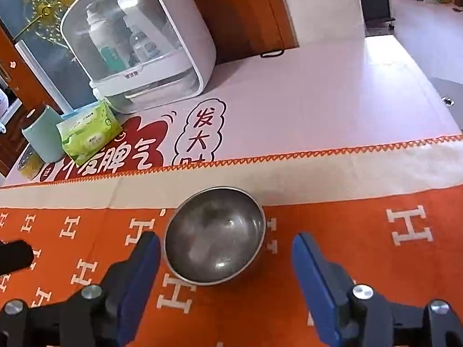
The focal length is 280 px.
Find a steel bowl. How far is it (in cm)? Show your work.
Pixel: (213, 237)
Opposite edges: (175, 274), (252, 197)
Size in the image = sqrt((252 - 175)**2 + (274 - 197)**2) = 109 px
Real size ~ 11.0 cm
Depth = focal length * real size / size in the image = 280 * 11.0 / 109 = 28.3 cm
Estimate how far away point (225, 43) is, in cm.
60.2
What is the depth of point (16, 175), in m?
0.701
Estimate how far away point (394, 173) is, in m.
0.296
